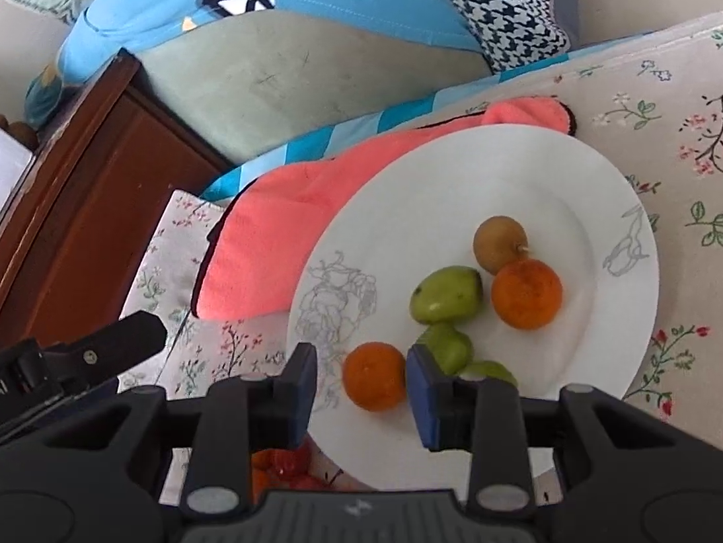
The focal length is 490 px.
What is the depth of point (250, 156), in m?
0.547
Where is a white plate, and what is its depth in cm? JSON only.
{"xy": [582, 192], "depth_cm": 22.5}
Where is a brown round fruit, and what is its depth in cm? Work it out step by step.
Location: (499, 243)
Opposite edges: (475, 257), (522, 228)
Apparent span = sqrt((522 - 475)**2 + (257 - 228)**2) = 55 px
Real span ~ 2.6 cm
Depth = focal length * real span / apparent span = 490 * 2.6 / 55 = 23.2 cm
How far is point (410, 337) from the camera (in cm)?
25.3
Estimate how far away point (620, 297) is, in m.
0.188
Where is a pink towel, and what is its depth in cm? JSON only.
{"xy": [285, 219], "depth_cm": 34.8}
